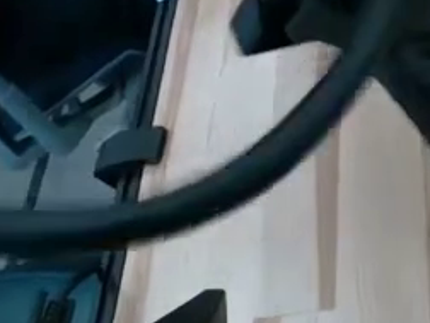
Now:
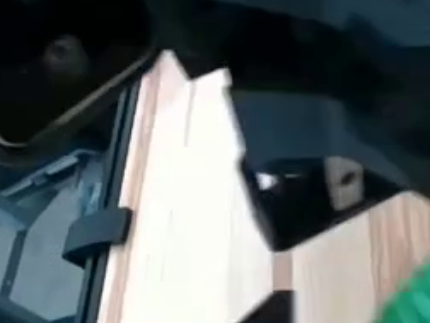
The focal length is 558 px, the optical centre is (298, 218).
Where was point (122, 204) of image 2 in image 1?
[156, 123]
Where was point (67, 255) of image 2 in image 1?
[99, 173]
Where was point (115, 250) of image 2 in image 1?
[149, 169]
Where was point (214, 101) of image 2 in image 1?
hidden
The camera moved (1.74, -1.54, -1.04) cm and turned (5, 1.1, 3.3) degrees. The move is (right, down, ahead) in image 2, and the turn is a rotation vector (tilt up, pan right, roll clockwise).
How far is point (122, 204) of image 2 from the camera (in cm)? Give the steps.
Same point in image 1: (156, 123)
Lens distortion: small
With the camera's turn undone = (156, 123) rotated by (-5, -1.1, -3.3) degrees = (142, 181)
Disparity in y = 181 - 204 = -23 px
Pixels from centre = 181 - 218 = -37 px
Depth = (focal length * move down - pixels from centre * move ahead) / disparity = (558 * (-1.54) - (-37) * (-1.04)) / (-23) = (-859.32 - 38.48) / (-23) = -897.8 / (-23) = 39.0 cm
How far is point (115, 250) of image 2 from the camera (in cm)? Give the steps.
Same point in image 1: (149, 169)
Lens distortion: small
With the camera's turn undone = (149, 169) rotated by (-5, -1.1, -3.3) degrees = (137, 227)
Disparity in y = 227 - 250 = -23 px
Pixels from centre = 227 - 218 = 9 px
Depth = (focal length * move down - pixels from centre * move ahead) / disparity = (558 * (-1.54) - 9 * (-1.04)) / (-23) = (-859.32 - (-9.36)) / (-23) = -849.96 / (-23) = 37.0 cm
